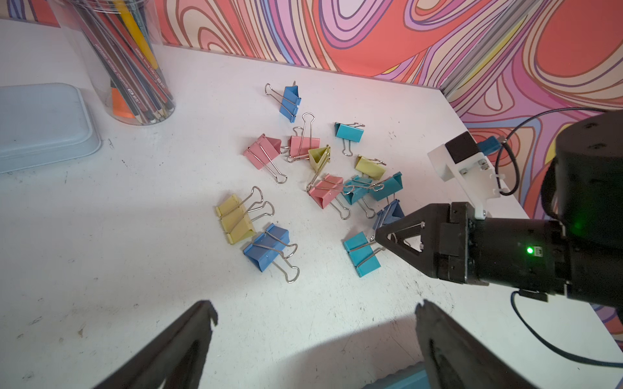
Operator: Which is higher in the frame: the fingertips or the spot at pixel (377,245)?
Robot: The spot at pixel (377,245).
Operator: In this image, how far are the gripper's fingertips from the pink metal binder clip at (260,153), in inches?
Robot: 9.8 inches.
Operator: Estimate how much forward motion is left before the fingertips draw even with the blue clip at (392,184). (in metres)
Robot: 0.250 metres.
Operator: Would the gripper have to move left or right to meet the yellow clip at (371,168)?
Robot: Right.
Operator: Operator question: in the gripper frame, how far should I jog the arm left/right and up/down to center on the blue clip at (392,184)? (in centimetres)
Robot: 12.8 centimetres right; 5.9 centimetres down.
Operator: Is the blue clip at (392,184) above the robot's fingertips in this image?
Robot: Yes.
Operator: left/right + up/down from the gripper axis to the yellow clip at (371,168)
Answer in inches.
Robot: 4.2 inches right; 2.2 inches down.
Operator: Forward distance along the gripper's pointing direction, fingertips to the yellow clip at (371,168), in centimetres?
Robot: 30.7 centimetres.
